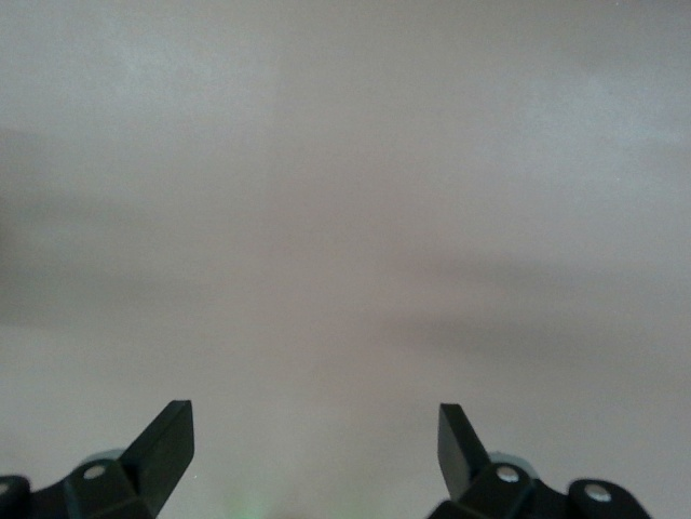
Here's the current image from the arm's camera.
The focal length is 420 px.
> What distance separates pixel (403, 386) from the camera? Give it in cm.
Around 59.0 centimetres.
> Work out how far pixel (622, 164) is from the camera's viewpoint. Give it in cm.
Somewhere near 51.3 centimetres.
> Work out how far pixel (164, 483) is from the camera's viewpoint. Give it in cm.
About 12.8 centimetres.
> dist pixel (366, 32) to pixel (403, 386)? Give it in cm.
Approximately 45.6 centimetres.
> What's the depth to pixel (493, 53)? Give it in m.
About 0.481 metres from the camera.
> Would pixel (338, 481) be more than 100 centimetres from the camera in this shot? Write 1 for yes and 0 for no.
0
